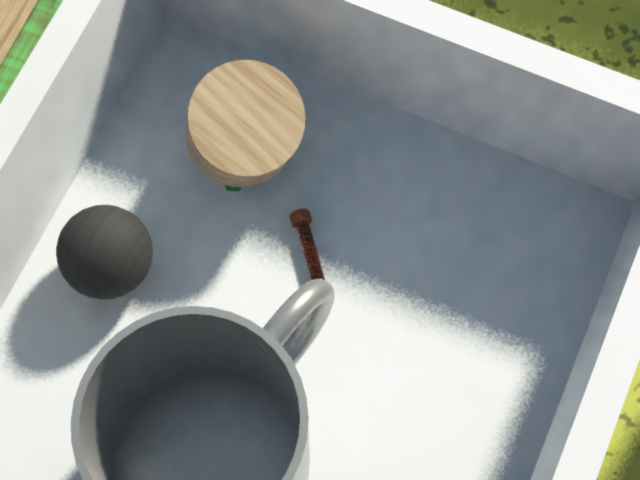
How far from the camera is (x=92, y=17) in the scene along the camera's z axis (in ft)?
1.561

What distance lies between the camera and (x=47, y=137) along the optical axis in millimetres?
481

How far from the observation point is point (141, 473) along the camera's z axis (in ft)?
1.565

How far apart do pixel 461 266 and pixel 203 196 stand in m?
0.118

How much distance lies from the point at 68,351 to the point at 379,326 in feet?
0.433

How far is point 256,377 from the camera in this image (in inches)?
19.18

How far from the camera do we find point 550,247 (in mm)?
517

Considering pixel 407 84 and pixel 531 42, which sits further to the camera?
pixel 407 84

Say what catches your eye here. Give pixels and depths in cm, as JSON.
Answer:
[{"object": "mug", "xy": [201, 395], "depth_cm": 48.9}, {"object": "bolt", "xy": [307, 241], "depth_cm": 51.0}]

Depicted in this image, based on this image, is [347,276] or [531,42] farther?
[347,276]

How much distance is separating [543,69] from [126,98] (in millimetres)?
192

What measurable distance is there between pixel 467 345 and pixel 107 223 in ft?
0.521

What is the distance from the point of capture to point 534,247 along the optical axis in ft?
1.695

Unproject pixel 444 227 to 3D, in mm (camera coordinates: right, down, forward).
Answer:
(55, -5, 520)

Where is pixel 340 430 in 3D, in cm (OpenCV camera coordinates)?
(0.8, 7.9, 48.8)

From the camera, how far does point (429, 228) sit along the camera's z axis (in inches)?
20.45

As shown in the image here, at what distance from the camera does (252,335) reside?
42.5 centimetres

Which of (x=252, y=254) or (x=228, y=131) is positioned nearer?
(x=228, y=131)
